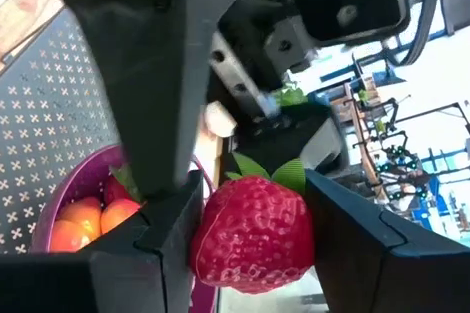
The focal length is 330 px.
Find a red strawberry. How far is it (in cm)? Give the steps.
Position in the image: (252, 233)
Edges: (201, 223), (314, 248)
Apparent size = sqrt((314 - 201)^2 + (248 - 223)^2) = 116 px
True size ≈ 3.2 cm
Distance from the camera = focal length * true size / apparent size = 330 * 3.2 / 116 = 9.1 cm
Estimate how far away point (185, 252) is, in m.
0.079
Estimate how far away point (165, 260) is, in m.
0.062
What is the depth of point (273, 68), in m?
0.162
